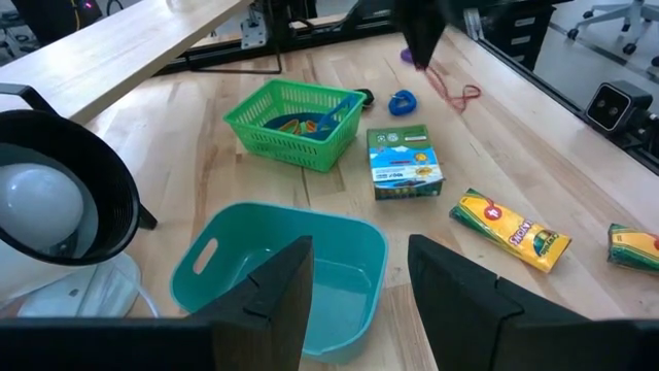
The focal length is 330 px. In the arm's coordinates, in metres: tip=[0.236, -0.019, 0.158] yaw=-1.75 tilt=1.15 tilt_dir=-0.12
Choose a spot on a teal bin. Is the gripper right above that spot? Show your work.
Teal bin: pixel (252, 228)
Going straight down, the gripper lands: below the picture
Error right in the picture ≈ -0.102 m
Error up in the picture ≈ 0.130 m
Picture right, in the arm's axes = (cos(yaw), sin(yaw)) = (cos(-1.75), sin(-1.75)) = (-0.178, -0.984)
Picture up, in the arm's axes = (-sin(yaw), cos(yaw)) = (0.984, -0.178)
Move = error right × picture right + error up × picture up = -0.102 × (-0.178, -0.984) + 0.130 × (0.984, -0.178) = (0.146, 0.077) m
Goal = tip + move = (0.236, -0.019) + (0.146, 0.077) = (0.382, 0.058) m
Distance to move = √(0.146² + 0.077²) = 0.165 m
Lined up (within 0.02 m)? 0.165 ≥ 0.02, so no
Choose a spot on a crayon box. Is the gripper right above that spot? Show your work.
Crayon box: pixel (406, 173)
Going straight down, the gripper lands: below the picture
Error right in the picture ≈ 0.048 m
Error up in the picture ≈ 0.197 m
Picture right, in the arm's axes = (cos(yaw), sin(yaw)) = (cos(-1.75), sin(-1.75)) = (-0.178, -0.984)
Picture up, in the arm's axes = (-sin(yaw), cos(yaw)) = (0.984, -0.178)
Move = error right × picture right + error up × picture up = 0.048 × (-0.178, -0.984) + 0.197 × (0.984, -0.178) = (0.185, -0.082) m
Goal = tip + move = (0.236, -0.019) + (0.185, -0.082) = (0.421, -0.101) m
Distance to move = √(0.185² + (-0.082)²) = 0.202 m
Lined up (within 0.02 m)? 0.202 ≥ 0.02, so no
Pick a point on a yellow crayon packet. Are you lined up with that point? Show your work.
Yellow crayon packet: pixel (539, 245)
Going straight down, the gripper lands: below the picture
Error right in the picture ≈ 0.145 m
Error up in the picture ≈ 0.102 m
Picture right, in the arm's axes = (cos(yaw), sin(yaw)) = (cos(-1.75), sin(-1.75)) = (-0.178, -0.984)
Picture up, in the arm's axes = (-sin(yaw), cos(yaw)) = (0.984, -0.178)
Move = error right × picture right + error up × picture up = 0.145 × (-0.178, -0.984) + 0.102 × (0.984, -0.178) = (0.075, -0.161) m
Goal = tip + move = (0.236, -0.019) + (0.075, -0.161) = (0.311, -0.180) m
Distance to move = √(0.075² + (-0.161)²) = 0.178 m
Lined up (within 0.02 m)? 0.178 ≥ 0.02, so no
